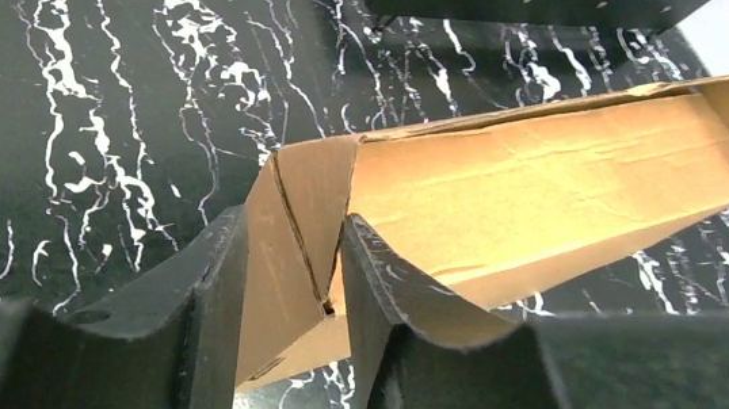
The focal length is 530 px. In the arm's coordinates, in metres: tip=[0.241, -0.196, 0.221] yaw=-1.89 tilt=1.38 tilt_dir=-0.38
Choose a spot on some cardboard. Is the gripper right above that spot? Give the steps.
Cardboard: at (508, 203)
Where the gripper would land: (198, 345)
Error right in the image ≈ 0.092 m
Error up in the image ≈ 0.028 m
Image right, in the arm's axes = (cos(yaw), sin(yaw)) = (cos(-1.89), sin(-1.89)) = (-0.314, -0.949)
Image up, in the arm's axes = (-sin(yaw), cos(yaw)) = (0.949, -0.314)
Move = error right · image right + error up · image up = 0.092 · (-0.314, -0.949) + 0.028 · (0.949, -0.314) = (-0.002, -0.096) m
Target = tip + move = (0.241, -0.196) + (-0.002, -0.096) = (0.239, -0.292) m
Distance to move = √((-0.002)² + (-0.096)²) = 0.096 m
Lined up (within 0.02 m)? 0.096 ≥ 0.02, so no
